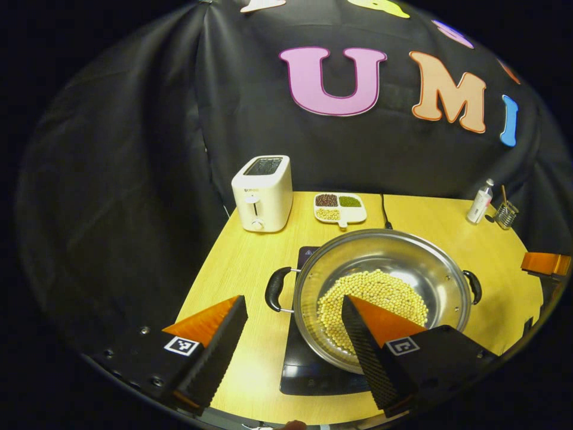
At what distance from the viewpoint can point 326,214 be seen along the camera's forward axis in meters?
0.546

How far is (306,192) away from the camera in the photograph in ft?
2.229

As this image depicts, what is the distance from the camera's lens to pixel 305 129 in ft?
1.738

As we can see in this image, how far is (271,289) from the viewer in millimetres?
241

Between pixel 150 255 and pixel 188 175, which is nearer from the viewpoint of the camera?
pixel 150 255

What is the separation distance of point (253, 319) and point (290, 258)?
184 mm

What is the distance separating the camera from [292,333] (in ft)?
0.790

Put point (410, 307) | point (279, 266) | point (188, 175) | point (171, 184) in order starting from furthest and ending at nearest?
1. point (188, 175)
2. point (171, 184)
3. point (279, 266)
4. point (410, 307)

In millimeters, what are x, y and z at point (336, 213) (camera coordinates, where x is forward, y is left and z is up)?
(547, -148, 5)

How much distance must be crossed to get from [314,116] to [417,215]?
481mm

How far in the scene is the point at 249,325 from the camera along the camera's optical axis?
0.299m

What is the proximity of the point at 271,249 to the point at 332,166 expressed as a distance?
363mm

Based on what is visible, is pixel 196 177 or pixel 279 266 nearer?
pixel 279 266

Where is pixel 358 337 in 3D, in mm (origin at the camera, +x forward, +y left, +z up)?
(91, -44, -88)

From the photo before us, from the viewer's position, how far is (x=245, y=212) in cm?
48.7

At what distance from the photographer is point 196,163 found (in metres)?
0.599

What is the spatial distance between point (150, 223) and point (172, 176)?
174mm

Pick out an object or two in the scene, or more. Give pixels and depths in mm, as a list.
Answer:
- pot (390,257): 303 mm
